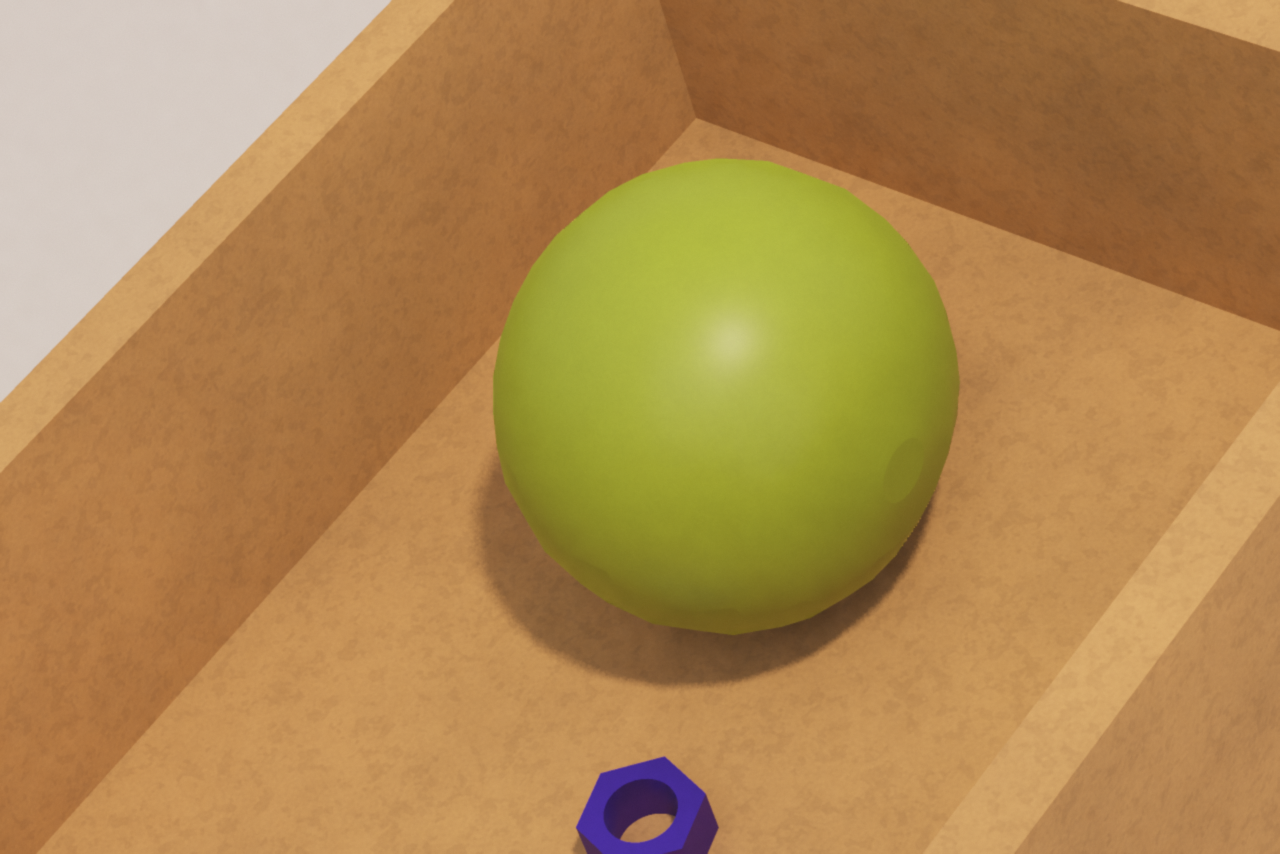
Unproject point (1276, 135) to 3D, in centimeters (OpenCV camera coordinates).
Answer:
(10.6, -4.8, 59.6)

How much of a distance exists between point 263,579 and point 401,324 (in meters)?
0.053

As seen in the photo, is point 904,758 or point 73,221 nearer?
point 904,758

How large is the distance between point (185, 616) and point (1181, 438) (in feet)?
0.585

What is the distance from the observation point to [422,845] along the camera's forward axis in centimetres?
60.7

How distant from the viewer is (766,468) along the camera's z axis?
566mm

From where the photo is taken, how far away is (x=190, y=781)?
0.628 metres

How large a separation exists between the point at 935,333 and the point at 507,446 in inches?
2.86

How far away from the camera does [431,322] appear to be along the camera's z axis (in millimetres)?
664

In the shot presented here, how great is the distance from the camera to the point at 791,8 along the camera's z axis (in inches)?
25.96

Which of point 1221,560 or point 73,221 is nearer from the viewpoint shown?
point 1221,560

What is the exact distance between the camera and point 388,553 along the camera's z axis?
65.2 centimetres

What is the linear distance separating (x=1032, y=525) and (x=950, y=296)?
0.058 metres

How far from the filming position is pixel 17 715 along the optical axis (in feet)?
2.000

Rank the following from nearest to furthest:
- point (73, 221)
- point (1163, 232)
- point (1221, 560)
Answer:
point (1221, 560), point (1163, 232), point (73, 221)

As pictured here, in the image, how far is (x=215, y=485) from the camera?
24.81 inches

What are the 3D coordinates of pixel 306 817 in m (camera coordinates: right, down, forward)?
(-0.057, 0.067, 0.617)

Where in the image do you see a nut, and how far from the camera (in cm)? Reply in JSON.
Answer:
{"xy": [642, 799], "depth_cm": 59.7}
